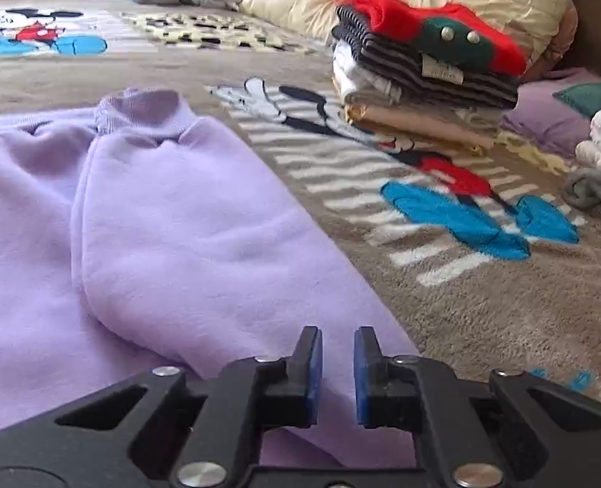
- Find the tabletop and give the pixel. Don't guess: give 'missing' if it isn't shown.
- missing
- Depth reading at point (319, 259)?
- ~22.1 cm.
- Where in the image do you see the bed, and how far from the camera (in cm)? Don't guess: give 'missing' if it isn't shown.
- (496, 278), 29.5 cm
- Please tell me the depth of point (328, 302) as seen from the camera.
- ~19.9 cm.
